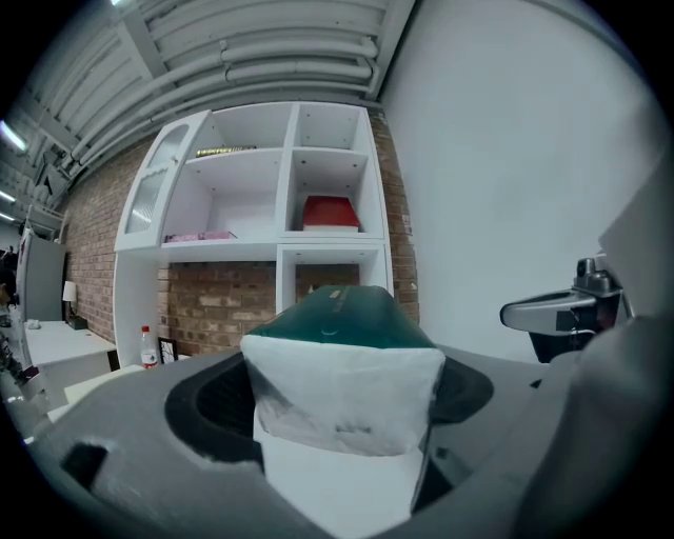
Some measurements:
From this vantage point, how far off is the shelf at <282, 200>?
40.1 centimetres.
What's the depth to the spot at pixel <200, 324>?
58.8 centimetres.
please estimate depth for the red book at <330, 212>
52.8 centimetres.
If I'm looking through this camera, how far away is the spot at pixel <345, 277>?
71.2 centimetres.
distance camera the spot at pixel <254, 143>
65.2 centimetres.
Report the depth value at the spot at pixel <477, 268>.
44.6 centimetres.
Report the depth value at the spot at pixel <223, 226>.
60.4 centimetres.
What's the spatial distance between the red book at <330, 212> and the shelf at <282, 200>?
17.8 centimetres.
